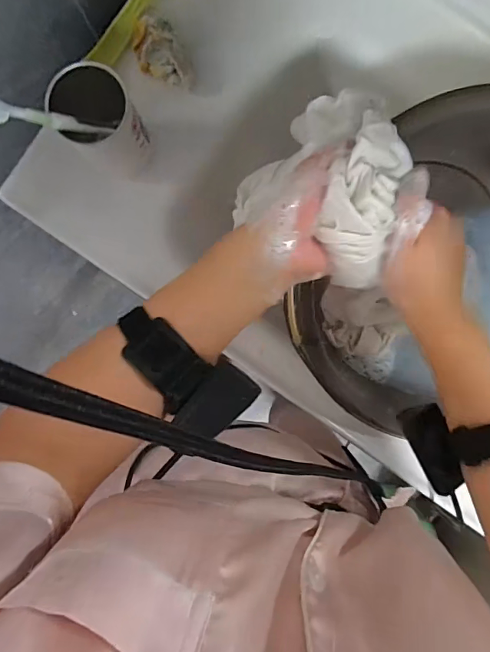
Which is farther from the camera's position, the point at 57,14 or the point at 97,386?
the point at 57,14

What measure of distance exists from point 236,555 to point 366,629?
0.07 meters

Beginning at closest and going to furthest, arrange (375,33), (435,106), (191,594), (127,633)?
(127,633) < (191,594) < (435,106) < (375,33)

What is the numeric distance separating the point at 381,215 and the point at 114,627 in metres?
0.29

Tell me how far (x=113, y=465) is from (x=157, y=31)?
0.46 metres

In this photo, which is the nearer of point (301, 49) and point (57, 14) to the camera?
point (301, 49)

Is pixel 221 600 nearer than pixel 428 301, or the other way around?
pixel 221 600

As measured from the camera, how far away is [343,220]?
317mm

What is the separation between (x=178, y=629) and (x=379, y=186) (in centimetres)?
28.5

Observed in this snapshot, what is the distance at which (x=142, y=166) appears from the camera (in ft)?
1.70

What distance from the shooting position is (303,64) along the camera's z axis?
0.55 meters

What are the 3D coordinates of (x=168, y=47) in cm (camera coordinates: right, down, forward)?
(-8.4, -30.5, 48.2)

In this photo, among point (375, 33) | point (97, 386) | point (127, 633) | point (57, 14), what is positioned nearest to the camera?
point (127, 633)

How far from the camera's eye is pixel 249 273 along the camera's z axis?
0.31 metres

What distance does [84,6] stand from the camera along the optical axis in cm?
65.3

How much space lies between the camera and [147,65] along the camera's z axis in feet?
1.66

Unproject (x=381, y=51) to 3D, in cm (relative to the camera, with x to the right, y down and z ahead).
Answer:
(16.8, -33.9, 54.2)

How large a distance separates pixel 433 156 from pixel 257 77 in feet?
0.79

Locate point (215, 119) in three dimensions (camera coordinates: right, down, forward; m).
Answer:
(-0.036, -0.253, 0.538)

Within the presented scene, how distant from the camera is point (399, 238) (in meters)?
0.33

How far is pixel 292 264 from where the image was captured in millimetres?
326

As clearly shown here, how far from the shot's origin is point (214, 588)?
0.19 m

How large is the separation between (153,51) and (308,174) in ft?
0.95
